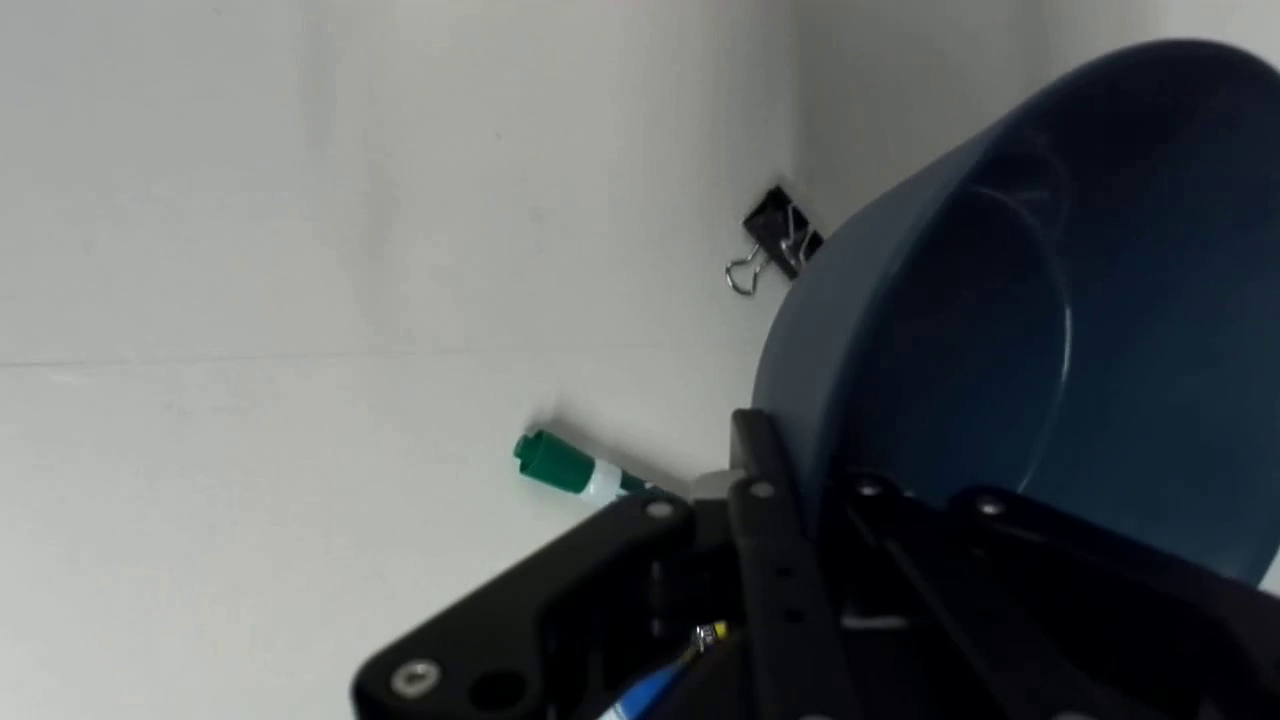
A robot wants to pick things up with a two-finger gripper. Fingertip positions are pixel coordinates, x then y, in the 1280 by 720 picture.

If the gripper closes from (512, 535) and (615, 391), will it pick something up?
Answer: Yes

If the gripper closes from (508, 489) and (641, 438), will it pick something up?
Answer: No

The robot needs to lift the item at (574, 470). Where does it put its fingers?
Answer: [[542, 509], [592, 419]]

